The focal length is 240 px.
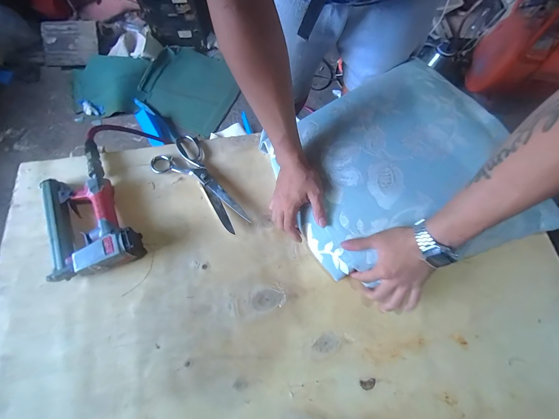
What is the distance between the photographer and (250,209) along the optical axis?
0.470 metres

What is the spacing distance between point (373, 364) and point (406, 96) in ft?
1.579

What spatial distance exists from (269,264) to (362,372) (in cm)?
22.4

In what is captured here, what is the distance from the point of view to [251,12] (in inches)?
10.57

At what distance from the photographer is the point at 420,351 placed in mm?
397

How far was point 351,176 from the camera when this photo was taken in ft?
1.350

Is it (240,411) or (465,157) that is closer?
(240,411)

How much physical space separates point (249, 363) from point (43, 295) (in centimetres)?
36.3

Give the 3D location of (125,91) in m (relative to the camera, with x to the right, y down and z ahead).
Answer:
(-0.768, -0.589, 1.217)

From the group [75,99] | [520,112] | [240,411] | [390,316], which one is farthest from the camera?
[75,99]

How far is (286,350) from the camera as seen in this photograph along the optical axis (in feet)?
1.291

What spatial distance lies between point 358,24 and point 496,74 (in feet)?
3.177

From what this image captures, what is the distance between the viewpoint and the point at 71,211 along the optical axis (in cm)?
44.2

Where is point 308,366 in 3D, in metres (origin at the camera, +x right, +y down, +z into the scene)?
(0.046, 0.250, 0.388)

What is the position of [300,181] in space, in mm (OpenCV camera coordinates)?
(34, -45, 391)

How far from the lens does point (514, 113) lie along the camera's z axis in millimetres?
1052

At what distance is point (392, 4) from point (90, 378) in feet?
2.581

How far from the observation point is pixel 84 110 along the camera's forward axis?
1.159 meters

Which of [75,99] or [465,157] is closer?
[465,157]

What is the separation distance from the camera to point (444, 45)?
106.7 centimetres

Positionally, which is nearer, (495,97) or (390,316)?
(390,316)

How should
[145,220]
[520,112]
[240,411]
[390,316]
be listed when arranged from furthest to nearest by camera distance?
1. [520,112]
2. [145,220]
3. [390,316]
4. [240,411]

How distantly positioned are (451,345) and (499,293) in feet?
0.427
